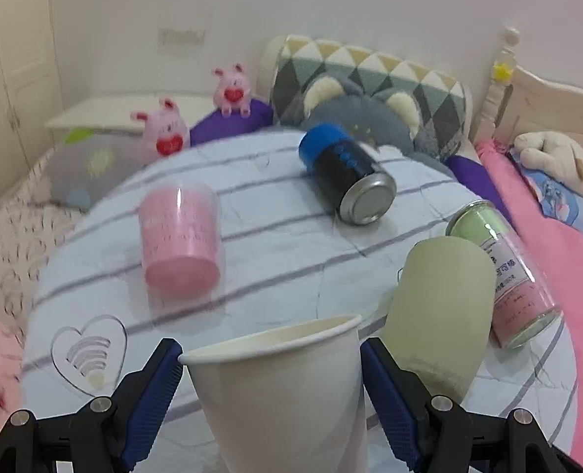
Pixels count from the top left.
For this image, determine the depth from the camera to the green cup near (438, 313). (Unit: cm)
about 15.6 centimeters
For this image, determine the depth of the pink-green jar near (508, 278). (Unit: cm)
about 20.1 centimeters
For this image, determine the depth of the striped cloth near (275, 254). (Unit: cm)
about 25.5 centimeters
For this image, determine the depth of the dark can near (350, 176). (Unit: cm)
about 27.2 centimeters
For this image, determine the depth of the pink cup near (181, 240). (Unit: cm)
about 18.8 centimeters
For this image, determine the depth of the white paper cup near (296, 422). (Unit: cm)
about 7.9 centimeters
